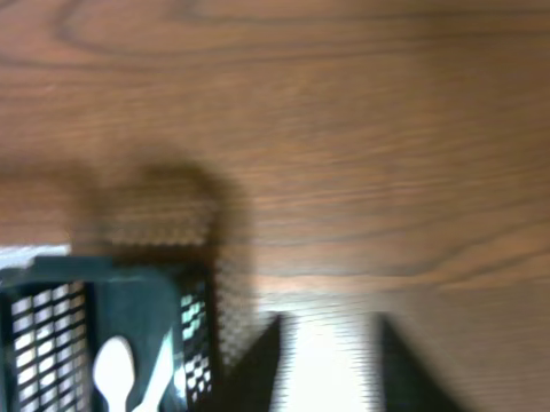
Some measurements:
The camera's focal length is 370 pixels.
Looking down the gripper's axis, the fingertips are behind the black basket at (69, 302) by 0.163m.
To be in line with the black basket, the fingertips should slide 0.209m to the left.
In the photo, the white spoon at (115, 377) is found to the left of the gripper.
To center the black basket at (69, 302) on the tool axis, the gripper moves 0.209m to the left and 0.124m down.
